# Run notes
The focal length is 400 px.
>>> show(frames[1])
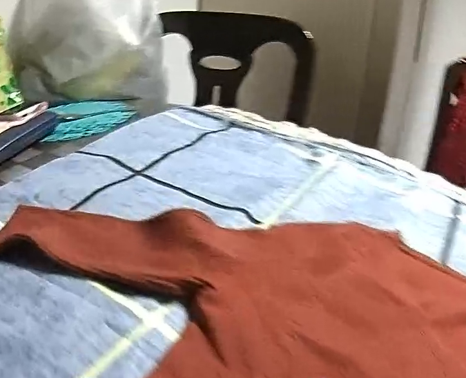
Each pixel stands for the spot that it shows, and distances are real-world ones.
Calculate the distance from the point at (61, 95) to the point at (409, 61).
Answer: 40.5 inches.
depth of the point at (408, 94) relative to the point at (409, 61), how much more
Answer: 7.0 inches.
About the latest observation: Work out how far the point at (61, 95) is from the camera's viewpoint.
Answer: 28.3 inches.
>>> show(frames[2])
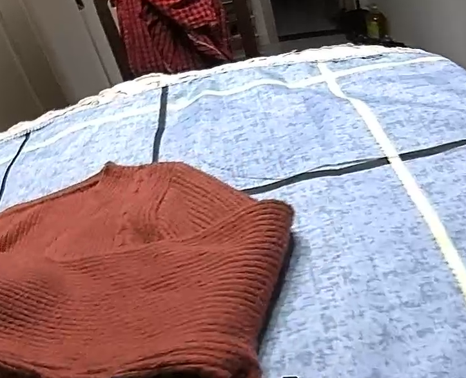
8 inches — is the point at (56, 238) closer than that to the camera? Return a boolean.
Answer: False
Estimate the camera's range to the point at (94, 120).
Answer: 14.8 inches.
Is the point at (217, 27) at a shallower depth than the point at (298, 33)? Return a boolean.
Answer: True
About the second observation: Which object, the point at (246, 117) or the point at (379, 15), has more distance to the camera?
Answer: The point at (379, 15).
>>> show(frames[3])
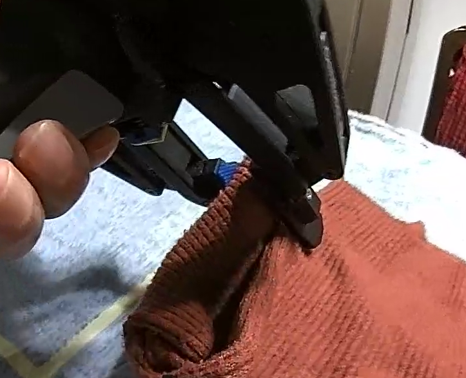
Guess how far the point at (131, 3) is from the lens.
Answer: 2.9 inches.
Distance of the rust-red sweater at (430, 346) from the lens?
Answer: 6.0 inches.
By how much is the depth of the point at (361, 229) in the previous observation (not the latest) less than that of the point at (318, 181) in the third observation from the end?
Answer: 9.5 inches.
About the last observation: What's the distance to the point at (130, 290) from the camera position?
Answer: 7.1 inches.
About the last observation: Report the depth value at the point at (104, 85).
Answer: 3.6 inches.
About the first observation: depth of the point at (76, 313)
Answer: 9.5 inches.
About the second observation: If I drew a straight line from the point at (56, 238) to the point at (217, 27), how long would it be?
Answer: 34.9 inches.
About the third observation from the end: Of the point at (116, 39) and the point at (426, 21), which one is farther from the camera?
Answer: The point at (426, 21).
